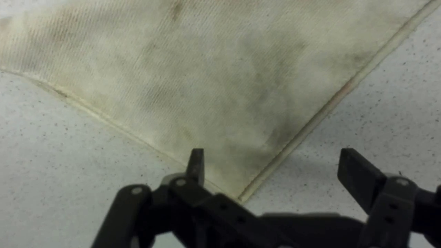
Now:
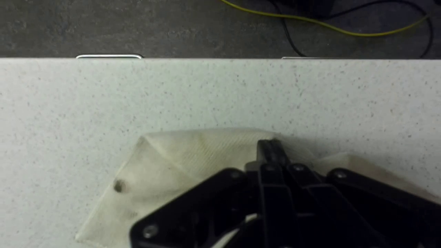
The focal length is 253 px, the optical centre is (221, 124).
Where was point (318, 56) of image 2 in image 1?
out of view
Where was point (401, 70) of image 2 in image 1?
out of view
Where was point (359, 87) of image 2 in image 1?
out of view
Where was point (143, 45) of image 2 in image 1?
out of view
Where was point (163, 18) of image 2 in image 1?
out of view
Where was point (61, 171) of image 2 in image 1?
out of view
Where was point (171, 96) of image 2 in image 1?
out of view
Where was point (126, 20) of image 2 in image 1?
out of view
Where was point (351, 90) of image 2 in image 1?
out of view
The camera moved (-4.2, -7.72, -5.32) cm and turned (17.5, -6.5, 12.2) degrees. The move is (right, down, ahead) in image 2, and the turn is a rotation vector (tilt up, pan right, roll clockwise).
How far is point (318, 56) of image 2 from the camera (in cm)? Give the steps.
In image 1: out of view, so can't triangulate
Estimated depth: about 106.3 cm
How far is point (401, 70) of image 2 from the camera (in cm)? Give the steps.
In image 1: out of view, so can't triangulate
Estimated depth: about 22.7 cm
